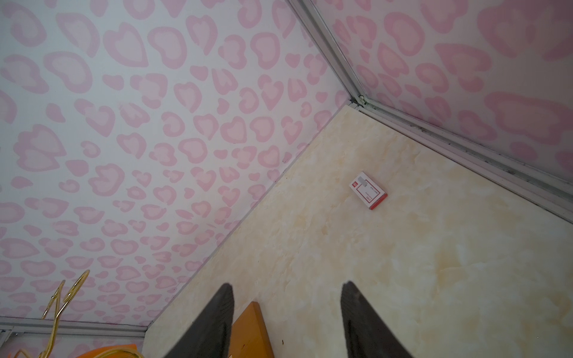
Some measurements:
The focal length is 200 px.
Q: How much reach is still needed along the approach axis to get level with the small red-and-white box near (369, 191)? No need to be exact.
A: 27 centimetres
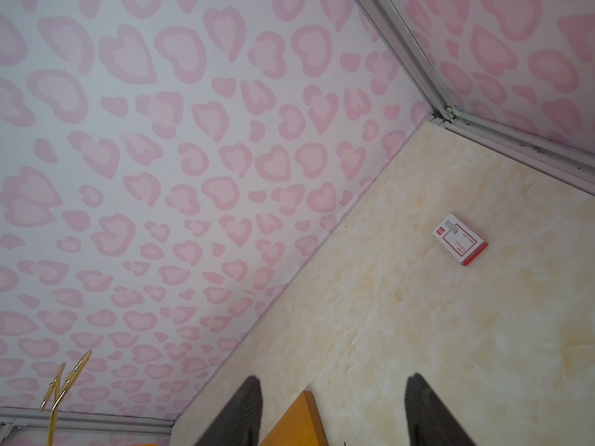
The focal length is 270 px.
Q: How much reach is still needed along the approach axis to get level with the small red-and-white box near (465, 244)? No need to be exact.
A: 26 centimetres
